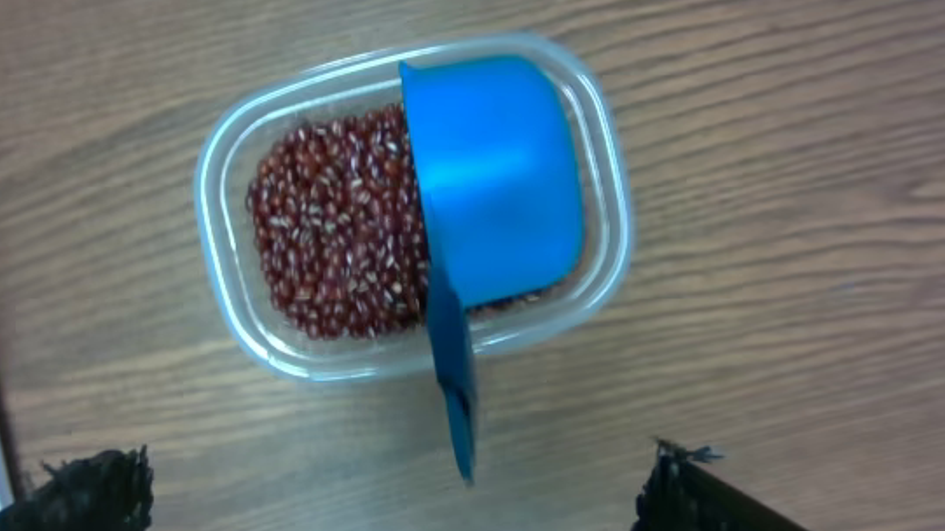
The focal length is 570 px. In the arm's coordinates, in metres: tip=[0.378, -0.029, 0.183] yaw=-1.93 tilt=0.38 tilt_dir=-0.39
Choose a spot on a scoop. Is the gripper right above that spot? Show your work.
Scoop: pixel (486, 117)
Spot straight below the gripper: (399, 352)
Gap right in the picture: about 0.026 m
Gap up in the picture: about 0.078 m
Picture right, in the arm's axes = (cos(yaw), sin(yaw)) = (cos(-1.93), sin(-1.93)) = (-0.352, -0.936)
Picture up, in the arm's axes = (-sin(yaw), cos(yaw)) = (0.936, -0.352)
Move = gap right * picture right + gap up * picture up = 0.026 * (-0.352, -0.936) + 0.078 * (0.936, -0.352) = (0.064, -0.052) m
Target = tip + move = (0.378, -0.029) + (0.064, -0.052) = (0.442, -0.081) m
Distance to move = sqrt(0.064^2 + (-0.052)^2) = 0.082 m
Lined up (within 0.02 m)? 0.082 >= 0.02, so no
